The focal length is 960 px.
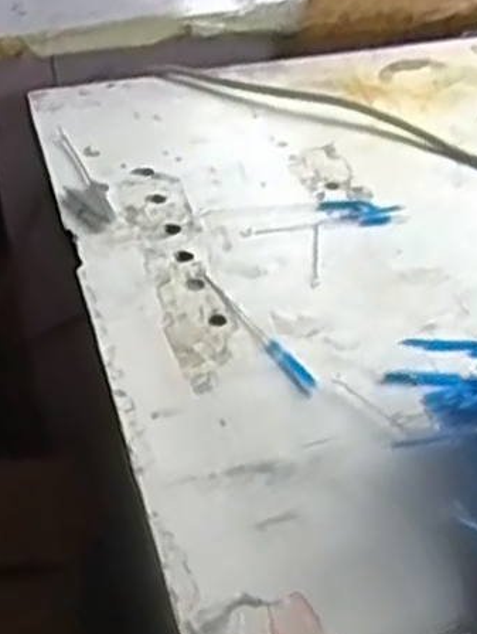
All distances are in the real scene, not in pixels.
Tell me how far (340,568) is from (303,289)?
0.691 feet

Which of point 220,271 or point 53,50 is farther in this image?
point 53,50

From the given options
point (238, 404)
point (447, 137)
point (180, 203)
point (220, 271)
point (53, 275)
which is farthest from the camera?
point (53, 275)

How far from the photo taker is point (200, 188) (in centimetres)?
70.2

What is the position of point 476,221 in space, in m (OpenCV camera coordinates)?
(0.166, -0.066, 0.677)

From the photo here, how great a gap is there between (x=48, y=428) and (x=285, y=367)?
519 mm

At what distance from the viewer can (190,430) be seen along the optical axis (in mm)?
518

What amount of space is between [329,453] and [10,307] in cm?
59.6

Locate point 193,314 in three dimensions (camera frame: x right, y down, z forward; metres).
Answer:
(-0.028, -0.001, 0.592)

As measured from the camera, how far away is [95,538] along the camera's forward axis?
92.3cm

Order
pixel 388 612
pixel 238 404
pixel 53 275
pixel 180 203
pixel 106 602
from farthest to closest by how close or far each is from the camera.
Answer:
pixel 53 275
pixel 106 602
pixel 180 203
pixel 238 404
pixel 388 612

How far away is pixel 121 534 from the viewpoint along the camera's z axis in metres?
0.915

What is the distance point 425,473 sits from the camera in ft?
1.591

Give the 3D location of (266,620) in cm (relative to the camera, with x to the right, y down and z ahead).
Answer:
(1.3, 13.9, 42.8)

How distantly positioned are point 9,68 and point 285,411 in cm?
45.6

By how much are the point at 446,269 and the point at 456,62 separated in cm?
31.7

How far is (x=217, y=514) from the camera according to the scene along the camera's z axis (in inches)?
18.69

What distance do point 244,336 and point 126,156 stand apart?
8.57 inches

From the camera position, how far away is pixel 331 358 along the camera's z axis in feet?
1.841

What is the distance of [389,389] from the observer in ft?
1.786

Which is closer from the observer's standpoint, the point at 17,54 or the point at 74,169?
the point at 74,169

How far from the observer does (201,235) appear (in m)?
0.653
